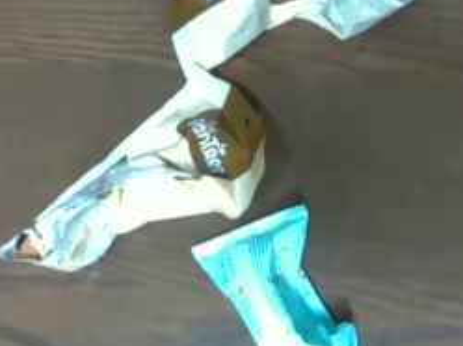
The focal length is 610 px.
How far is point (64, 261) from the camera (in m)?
0.435
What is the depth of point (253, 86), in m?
0.493
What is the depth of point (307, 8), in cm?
49.2
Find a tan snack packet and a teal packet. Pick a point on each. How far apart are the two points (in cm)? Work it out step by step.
Tan snack packet: pixel (185, 170), depth ≈ 43.3 cm
Teal packet: pixel (250, 259), depth ≈ 39.7 cm
Offset across the image ≈ 7.0 cm
Depth offset = 43.3 - 39.7 = 3.6 cm
Distance = √(offset across the image² + depth offset²) = √(7.0² + 3.6²) = 7.9 cm
